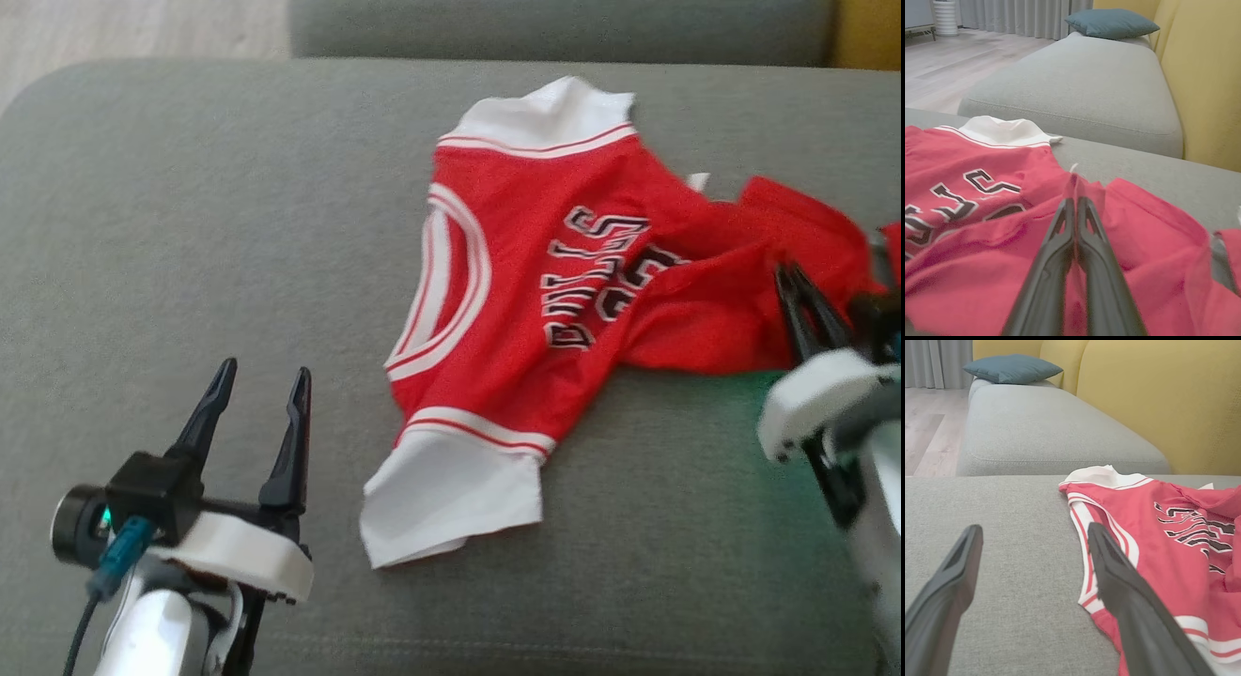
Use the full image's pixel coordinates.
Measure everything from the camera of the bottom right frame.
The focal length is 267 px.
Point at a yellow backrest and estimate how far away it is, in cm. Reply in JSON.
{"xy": [1203, 383], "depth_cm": 64.4}
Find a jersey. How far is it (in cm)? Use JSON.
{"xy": [1176, 530], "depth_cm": 29.6}
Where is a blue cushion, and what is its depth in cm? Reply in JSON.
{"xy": [1012, 368], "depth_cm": 157.1}
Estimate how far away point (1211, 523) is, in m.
0.322
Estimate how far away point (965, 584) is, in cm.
8.2
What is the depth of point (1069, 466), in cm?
63.8
